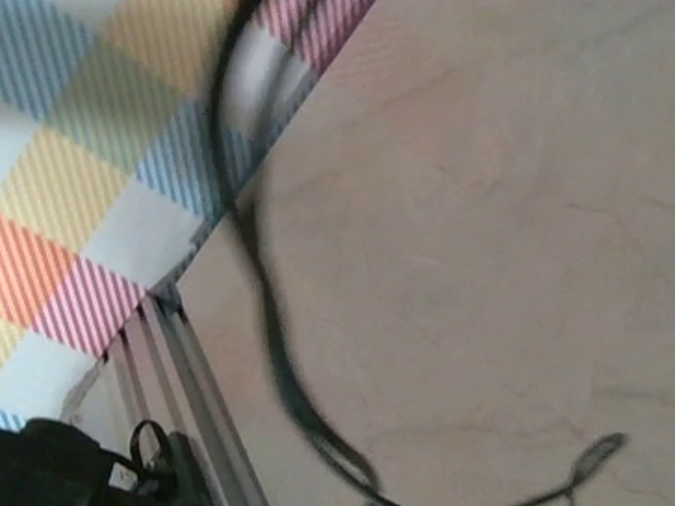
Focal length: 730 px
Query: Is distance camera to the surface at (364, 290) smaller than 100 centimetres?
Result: Yes
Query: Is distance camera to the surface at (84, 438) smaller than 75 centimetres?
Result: Yes
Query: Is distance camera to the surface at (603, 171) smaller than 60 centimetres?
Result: Yes
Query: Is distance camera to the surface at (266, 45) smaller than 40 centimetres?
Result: No
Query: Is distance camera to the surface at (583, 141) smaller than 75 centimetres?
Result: Yes
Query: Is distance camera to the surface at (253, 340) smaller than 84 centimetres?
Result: Yes
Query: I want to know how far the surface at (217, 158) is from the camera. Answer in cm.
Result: 67.8
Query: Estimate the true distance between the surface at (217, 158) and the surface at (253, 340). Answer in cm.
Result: 22.8
